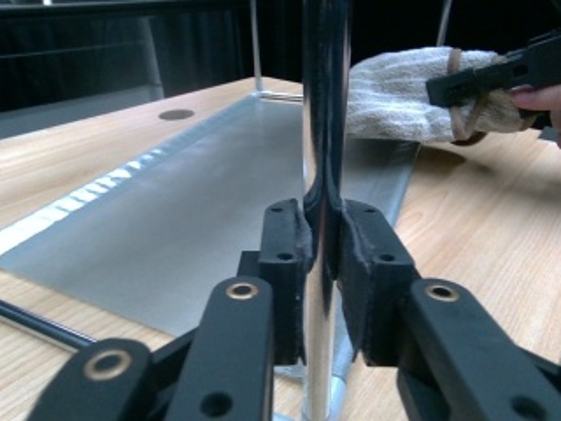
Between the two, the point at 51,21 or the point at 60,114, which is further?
the point at 60,114

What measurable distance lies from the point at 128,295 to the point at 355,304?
0.618 ft

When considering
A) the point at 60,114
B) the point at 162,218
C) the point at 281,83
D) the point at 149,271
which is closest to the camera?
the point at 149,271

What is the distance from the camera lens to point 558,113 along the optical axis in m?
0.30

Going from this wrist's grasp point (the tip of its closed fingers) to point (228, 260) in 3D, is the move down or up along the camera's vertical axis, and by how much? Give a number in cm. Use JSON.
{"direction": "down", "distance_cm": 2.7}

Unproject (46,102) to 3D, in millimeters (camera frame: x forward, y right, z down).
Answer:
(1695, -1044, -481)

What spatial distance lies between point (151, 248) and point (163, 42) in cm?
196.3

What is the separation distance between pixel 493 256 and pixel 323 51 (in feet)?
0.78

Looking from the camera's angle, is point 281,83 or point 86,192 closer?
point 86,192

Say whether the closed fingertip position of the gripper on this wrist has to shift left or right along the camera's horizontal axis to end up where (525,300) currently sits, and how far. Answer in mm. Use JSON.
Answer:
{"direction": "right", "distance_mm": 136}

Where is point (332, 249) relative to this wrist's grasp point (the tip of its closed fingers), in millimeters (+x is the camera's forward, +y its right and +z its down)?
(-15, 3, 2)

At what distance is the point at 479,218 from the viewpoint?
30.1 cm

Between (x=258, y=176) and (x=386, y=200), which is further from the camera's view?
(x=258, y=176)

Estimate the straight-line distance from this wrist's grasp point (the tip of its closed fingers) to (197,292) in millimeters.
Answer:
144

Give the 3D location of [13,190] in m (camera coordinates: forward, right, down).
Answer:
(0.356, -0.251, -0.019)

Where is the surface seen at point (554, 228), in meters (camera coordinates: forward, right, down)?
(0.287, 0.209, 0.014)

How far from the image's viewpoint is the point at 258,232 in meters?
0.29

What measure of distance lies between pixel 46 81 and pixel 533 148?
188.6cm

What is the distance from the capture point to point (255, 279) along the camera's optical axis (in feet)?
0.23

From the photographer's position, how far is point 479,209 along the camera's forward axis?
0.31 metres

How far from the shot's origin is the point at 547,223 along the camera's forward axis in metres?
0.29

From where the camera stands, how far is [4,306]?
0.22 metres

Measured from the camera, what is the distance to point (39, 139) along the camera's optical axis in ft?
1.55

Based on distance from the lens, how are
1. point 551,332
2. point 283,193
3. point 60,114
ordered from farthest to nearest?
point 60,114, point 283,193, point 551,332

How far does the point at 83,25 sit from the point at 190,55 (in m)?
0.58

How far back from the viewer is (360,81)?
358 millimetres

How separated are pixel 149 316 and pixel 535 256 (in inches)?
10.08
